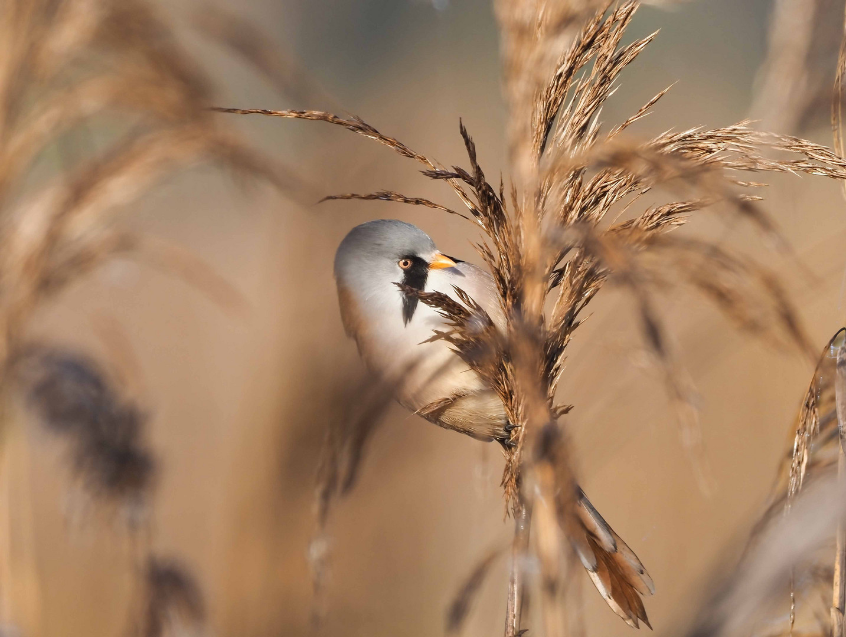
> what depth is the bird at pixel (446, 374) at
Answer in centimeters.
I'd say 23.3 cm.
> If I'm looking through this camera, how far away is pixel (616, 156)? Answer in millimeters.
It's roughly 159 mm from the lens.
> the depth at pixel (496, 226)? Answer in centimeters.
Depth: 18.3 cm.
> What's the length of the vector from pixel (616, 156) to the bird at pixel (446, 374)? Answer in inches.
That's roughly 3.6 in.
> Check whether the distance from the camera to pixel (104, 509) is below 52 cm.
Yes
